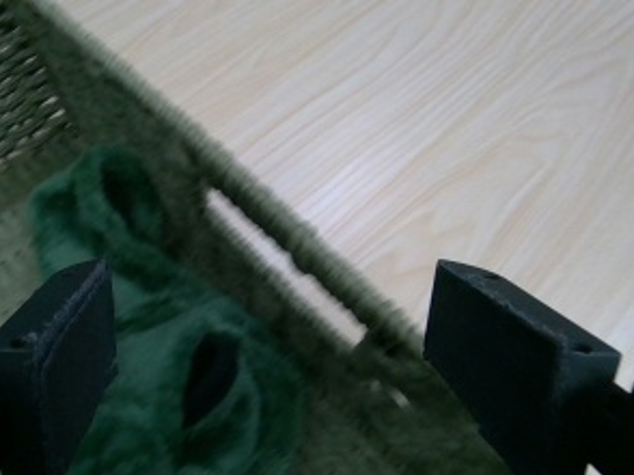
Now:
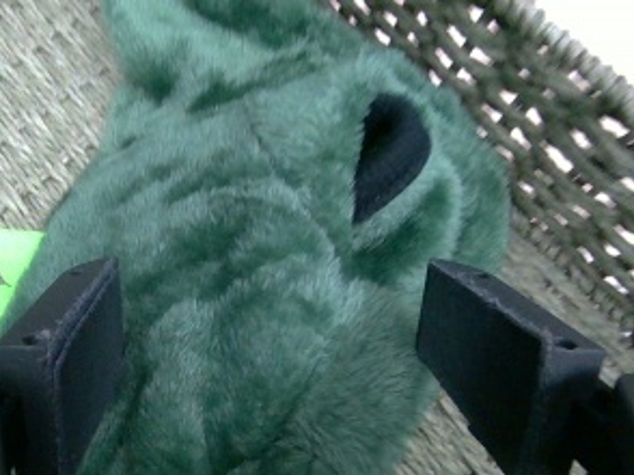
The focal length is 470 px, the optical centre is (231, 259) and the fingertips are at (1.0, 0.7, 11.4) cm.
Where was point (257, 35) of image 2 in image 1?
[140, 281]
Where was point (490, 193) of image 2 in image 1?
[286, 394]
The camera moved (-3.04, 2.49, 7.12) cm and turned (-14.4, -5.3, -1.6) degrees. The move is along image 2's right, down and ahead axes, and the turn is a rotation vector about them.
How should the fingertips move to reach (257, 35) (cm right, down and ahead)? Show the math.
Match in image 1: (140, 281)
Lens distortion: small
Without the rotation = (140, 281) rotated by (14.4, 5.3, 1.6) degrees = (184, 160)
Shift in y = 160 - 35 = 125 px
Pixels from centre = 160 - 259 = -99 px
Depth = (focal length × move down - pixels from centre × move ahead) / shift = (470 × 2.49 - (-99) × 7.12) / 125 = (1170.3 - (-704.88)) / 125 = 1875.18 / 125 = 15.0 cm
Right of the camera = (x - centre x) × depth / focal length = (257 - 231) × 15.0 / 470 = 0.8 cm
Down from the camera = (y - centre y) × depth / focal length = (35 - 259) × 15.0 / 470 = -7.1 cm
Offset = (right, down, depth) - fingertips = (0.8, -7.1, 15.0) - (1.0, 0.7, 11.4) = (-0.2, -7.8, 3.6) cm
Would closing now pinch that exact spot? no
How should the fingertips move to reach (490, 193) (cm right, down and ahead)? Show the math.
Match in image 1: (286, 394)
Lens distortion: small
Without the rotation = (286, 394) rotated by (14.4, 5.3, 1.6) degrees = (326, 275)
Shift in x = 326 - 490 = -164 px
Pixels from centre = 326 - 231 = 95 px
Depth = (focal length × move right - pixels from centre × move ahead) / shift = (470 × (-3.04) - 95 × 7.12) / (-164) = (-1428.8 - 676.4) / (-164) = -2105.2 / (-164) = 12.8 cm
Right of the camera = (x - centre x) × depth / focal length = (490 - 231) × 12.8 / 470 = 7.1 cm
Down from the camera = (y - centre y) × depth / focal length = (193 - 259) × 12.8 / 470 = -1.8 cm
Offset = (right, down, depth) - fingertips = (7.1, -1.8, 12.8) - (1.0, 0.7, 11.4) = (6.1, -2.5, 1.4) cm
Would closing now pinch that exact spot? no
